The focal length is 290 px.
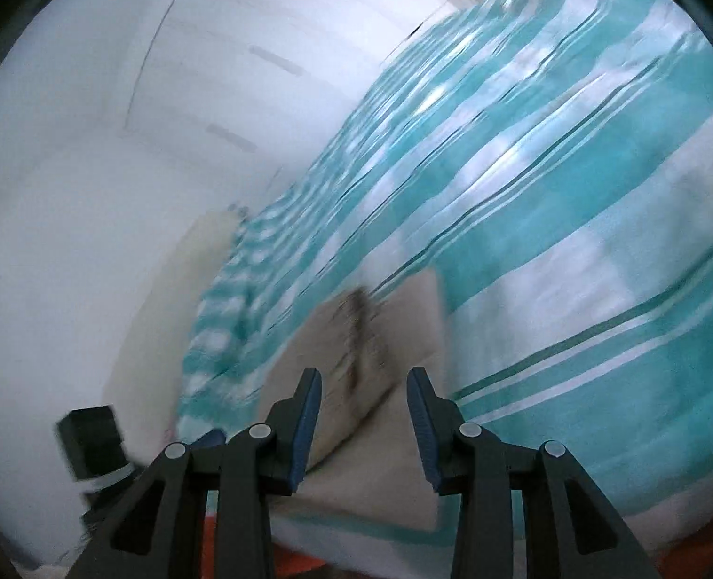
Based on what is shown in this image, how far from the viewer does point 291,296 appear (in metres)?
0.65

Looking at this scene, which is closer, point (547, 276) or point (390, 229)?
point (547, 276)

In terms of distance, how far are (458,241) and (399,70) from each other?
3.605 feet

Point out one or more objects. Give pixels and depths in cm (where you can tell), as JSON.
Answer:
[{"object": "pale pillow", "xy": [206, 246], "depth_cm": 160.6}, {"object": "pants", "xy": [357, 350]}, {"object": "white wall", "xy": [98, 190]}]

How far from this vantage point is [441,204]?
291 mm

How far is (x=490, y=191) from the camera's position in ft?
0.76

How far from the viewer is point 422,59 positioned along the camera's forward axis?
70.7 centimetres

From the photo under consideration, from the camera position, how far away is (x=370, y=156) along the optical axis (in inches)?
24.14

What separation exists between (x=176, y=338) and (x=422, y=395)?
1.40m

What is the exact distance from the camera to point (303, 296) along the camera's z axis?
57.5cm

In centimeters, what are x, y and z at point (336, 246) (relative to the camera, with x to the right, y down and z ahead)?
(-3.8, -8.0, 53.1)

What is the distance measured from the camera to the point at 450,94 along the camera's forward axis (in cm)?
39.9

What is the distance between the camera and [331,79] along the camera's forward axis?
173.9 cm

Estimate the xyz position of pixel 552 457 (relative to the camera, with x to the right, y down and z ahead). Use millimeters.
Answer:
(58, 49, 60)

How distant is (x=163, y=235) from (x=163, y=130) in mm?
1255

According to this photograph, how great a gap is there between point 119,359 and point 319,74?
2212 mm

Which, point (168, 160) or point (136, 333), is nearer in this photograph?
point (136, 333)

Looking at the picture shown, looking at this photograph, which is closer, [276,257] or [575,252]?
[575,252]
